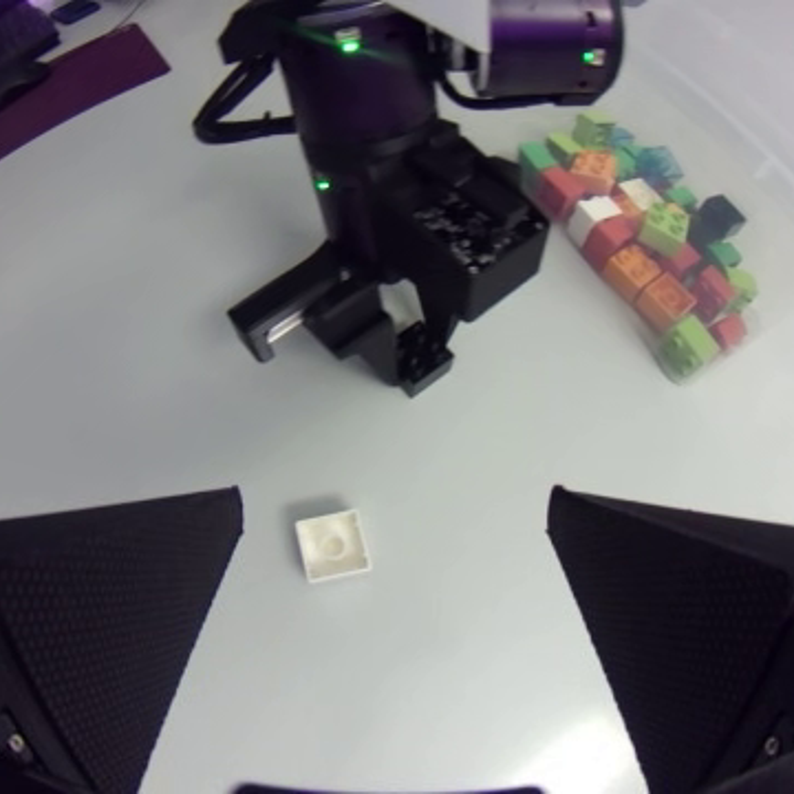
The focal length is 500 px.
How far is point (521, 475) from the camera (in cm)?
27.7
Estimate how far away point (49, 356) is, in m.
0.29
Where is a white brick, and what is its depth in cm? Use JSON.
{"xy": [334, 541], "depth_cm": 23.6}
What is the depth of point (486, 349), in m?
0.31
